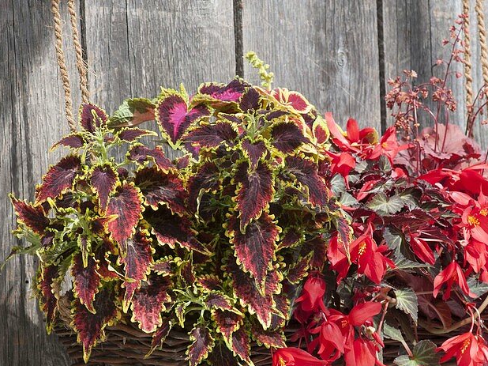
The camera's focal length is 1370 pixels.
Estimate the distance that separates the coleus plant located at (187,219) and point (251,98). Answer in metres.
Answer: 0.135 m
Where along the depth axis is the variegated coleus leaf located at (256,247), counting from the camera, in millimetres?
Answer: 1284 mm
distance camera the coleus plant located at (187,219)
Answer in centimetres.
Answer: 131.2 cm
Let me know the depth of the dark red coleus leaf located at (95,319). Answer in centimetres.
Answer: 130.2 cm
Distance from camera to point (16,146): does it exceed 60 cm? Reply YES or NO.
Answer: YES
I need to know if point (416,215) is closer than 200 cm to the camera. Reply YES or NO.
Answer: YES
